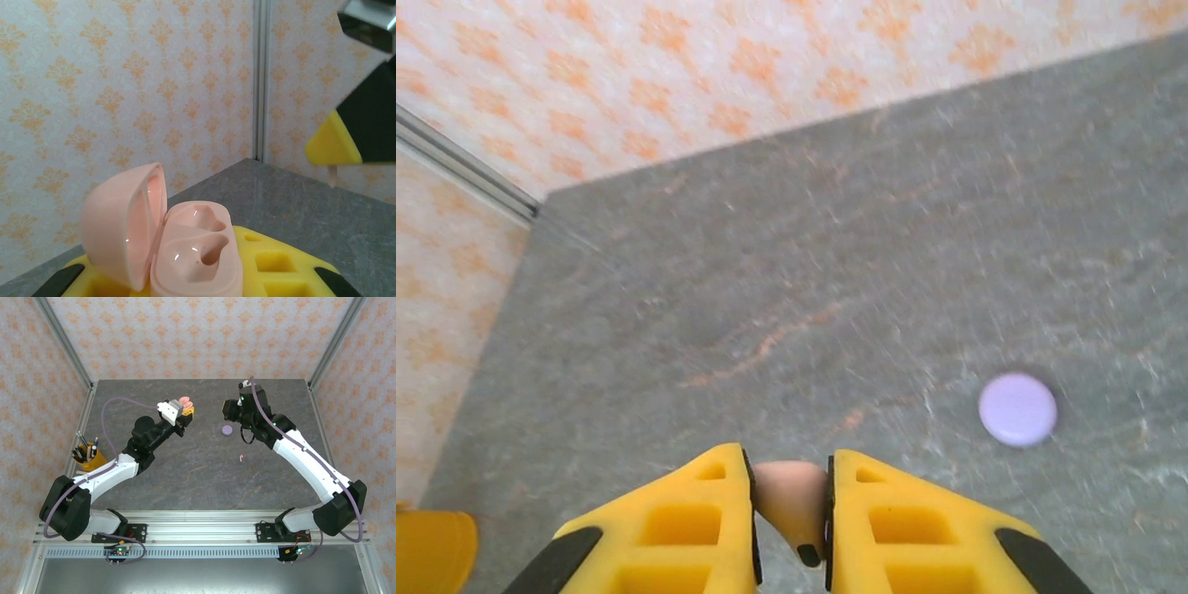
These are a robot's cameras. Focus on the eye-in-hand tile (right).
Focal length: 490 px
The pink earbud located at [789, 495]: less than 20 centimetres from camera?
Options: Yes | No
Yes
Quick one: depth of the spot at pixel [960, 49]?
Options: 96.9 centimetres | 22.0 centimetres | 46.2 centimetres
46.2 centimetres
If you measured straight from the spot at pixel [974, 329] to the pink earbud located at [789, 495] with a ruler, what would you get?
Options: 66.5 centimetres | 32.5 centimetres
32.5 centimetres
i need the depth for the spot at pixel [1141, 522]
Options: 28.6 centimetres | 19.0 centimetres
28.6 centimetres
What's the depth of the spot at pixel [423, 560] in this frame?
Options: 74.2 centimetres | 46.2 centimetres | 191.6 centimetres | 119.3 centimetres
46.2 centimetres
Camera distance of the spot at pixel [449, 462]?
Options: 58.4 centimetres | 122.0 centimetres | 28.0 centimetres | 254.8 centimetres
58.4 centimetres
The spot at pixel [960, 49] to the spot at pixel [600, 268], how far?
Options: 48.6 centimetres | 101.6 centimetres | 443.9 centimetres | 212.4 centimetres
48.6 centimetres
